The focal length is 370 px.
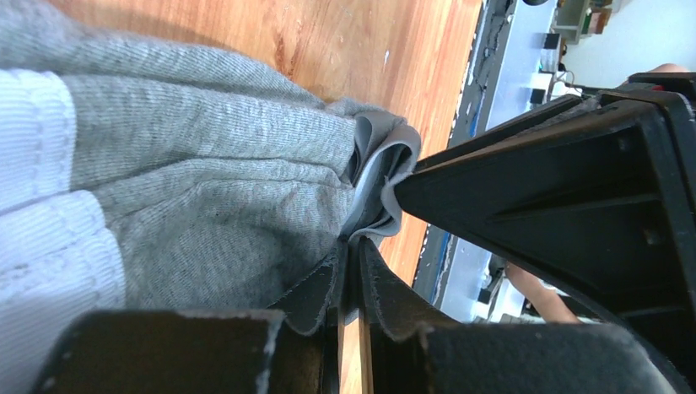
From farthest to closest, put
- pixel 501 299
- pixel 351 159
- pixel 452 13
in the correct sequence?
pixel 501 299 > pixel 452 13 > pixel 351 159

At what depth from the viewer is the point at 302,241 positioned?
11.5 centimetres

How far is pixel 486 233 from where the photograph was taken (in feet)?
0.414

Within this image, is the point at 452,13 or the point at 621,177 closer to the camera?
the point at 621,177

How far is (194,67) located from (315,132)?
39 millimetres

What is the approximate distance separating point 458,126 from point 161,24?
0.880 feet

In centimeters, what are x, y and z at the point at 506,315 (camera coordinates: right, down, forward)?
(44.0, 33.0, 99.3)

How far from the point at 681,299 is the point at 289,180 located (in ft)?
0.383

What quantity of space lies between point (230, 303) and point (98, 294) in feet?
0.123

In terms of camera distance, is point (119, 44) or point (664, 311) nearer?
point (119, 44)

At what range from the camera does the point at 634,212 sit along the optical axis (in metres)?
0.100

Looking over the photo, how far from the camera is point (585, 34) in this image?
427.3 cm

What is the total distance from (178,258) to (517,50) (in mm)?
495

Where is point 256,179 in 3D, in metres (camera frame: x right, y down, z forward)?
(-0.024, -0.005, 0.096)

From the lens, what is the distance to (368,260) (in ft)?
0.381

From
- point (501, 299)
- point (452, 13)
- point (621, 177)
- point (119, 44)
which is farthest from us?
point (501, 299)

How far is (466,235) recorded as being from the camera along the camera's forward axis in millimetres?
130

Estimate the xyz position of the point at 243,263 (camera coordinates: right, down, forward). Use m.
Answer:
(-0.028, 0.018, 0.100)

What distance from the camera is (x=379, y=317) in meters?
0.074

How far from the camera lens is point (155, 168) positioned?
0.073 meters

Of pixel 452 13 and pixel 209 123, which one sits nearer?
pixel 209 123

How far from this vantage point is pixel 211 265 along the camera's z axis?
9.1 centimetres

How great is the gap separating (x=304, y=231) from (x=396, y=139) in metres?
0.048
